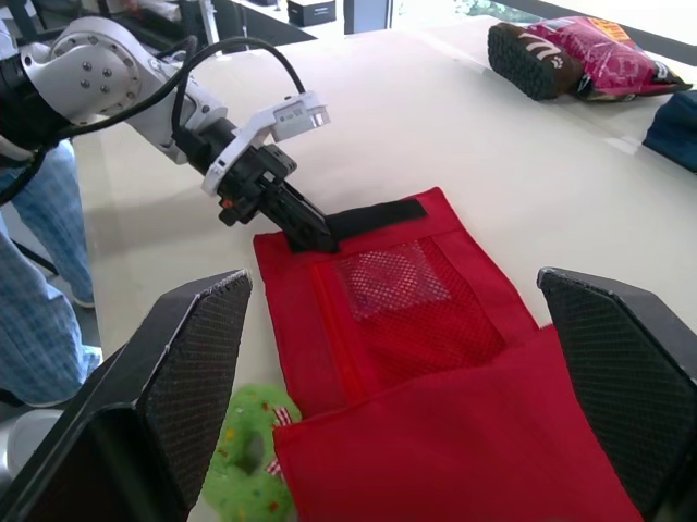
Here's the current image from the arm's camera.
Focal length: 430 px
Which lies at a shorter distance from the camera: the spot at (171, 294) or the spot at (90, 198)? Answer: the spot at (171, 294)
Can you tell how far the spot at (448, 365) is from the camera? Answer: 28.1 cm
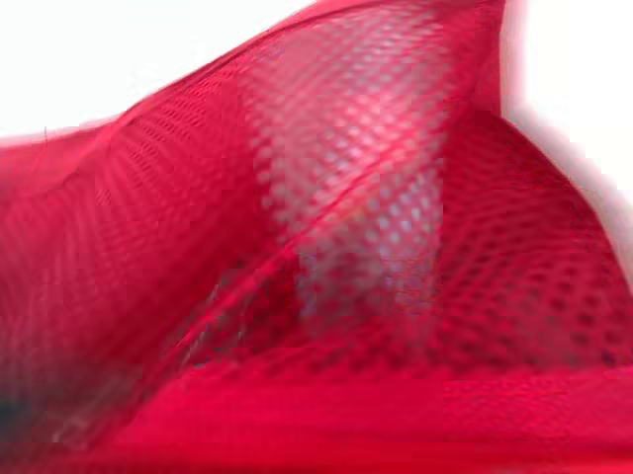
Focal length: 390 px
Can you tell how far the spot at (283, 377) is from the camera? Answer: 6.5 cm
